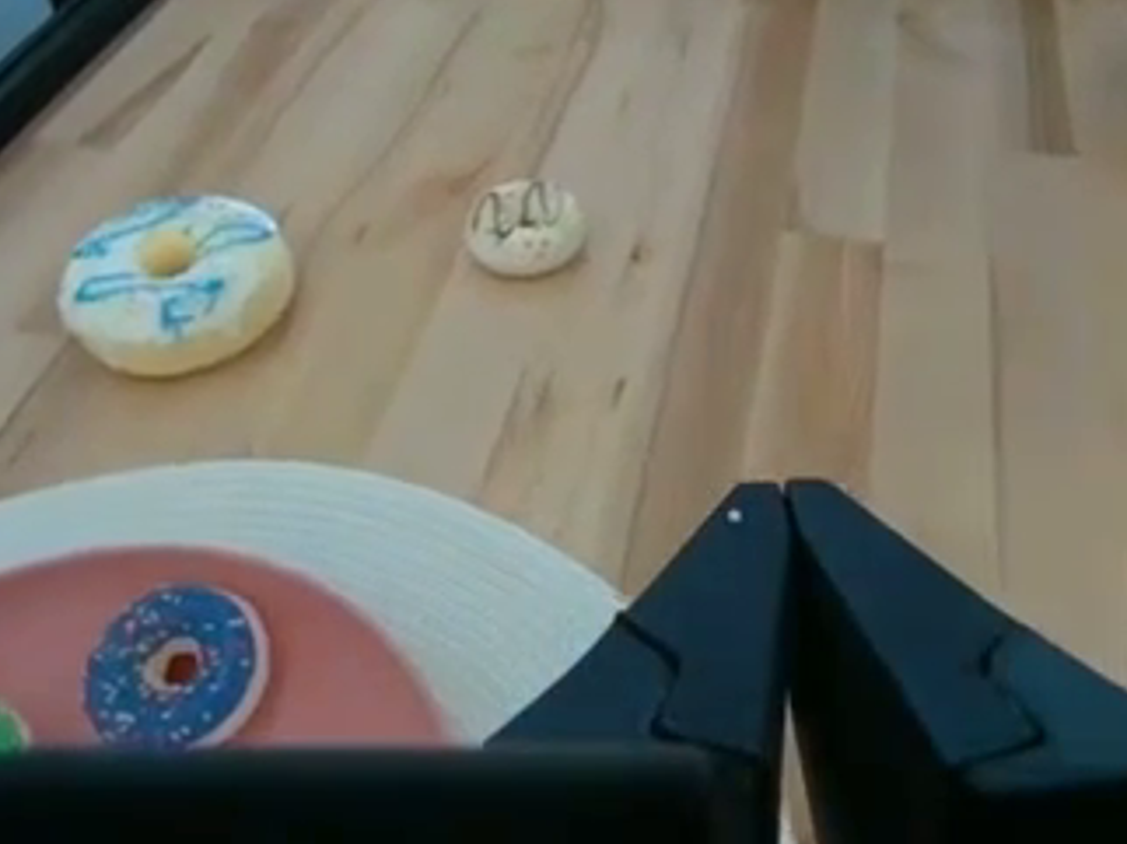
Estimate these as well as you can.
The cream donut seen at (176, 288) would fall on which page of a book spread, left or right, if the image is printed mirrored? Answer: right
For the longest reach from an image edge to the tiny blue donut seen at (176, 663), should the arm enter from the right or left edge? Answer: right
